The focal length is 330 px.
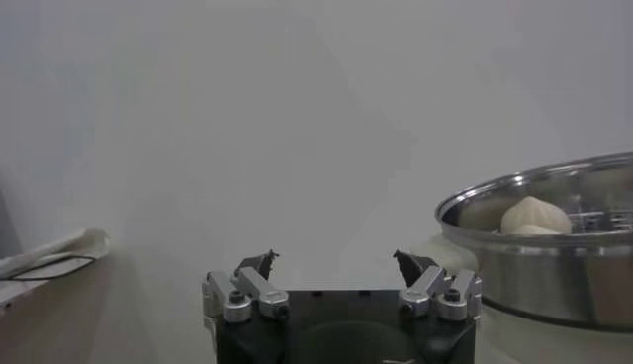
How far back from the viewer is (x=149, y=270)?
70.0 centimetres

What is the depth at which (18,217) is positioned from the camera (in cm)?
68.9

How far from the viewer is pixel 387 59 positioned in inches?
25.38

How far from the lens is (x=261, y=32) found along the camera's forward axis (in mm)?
641

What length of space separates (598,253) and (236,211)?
586mm

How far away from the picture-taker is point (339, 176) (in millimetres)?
674

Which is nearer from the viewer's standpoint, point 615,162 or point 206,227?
point 615,162

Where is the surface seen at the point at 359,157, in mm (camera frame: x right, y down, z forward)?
(85, -52, 669)

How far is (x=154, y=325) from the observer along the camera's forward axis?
2.355 ft

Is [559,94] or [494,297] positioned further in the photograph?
[559,94]

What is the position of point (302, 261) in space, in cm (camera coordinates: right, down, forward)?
(-3.4, 16.7, 69.8)

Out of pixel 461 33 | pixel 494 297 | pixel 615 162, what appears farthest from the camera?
pixel 461 33

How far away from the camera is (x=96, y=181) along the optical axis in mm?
677

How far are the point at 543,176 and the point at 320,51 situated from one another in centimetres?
44.2

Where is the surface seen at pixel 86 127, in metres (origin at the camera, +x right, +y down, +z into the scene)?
(-0.478, -0.116, 0.665)

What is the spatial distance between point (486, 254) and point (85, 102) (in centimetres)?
76.3

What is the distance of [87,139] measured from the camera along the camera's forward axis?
66.7 cm

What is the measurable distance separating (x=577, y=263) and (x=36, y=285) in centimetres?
69.6

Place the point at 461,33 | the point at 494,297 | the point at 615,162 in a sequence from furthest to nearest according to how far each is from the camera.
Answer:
the point at 461,33 > the point at 615,162 > the point at 494,297

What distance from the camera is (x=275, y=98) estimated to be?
0.654 m

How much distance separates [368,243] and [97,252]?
541mm

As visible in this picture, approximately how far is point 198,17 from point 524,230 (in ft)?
2.173

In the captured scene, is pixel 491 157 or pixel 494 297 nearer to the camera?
pixel 494 297
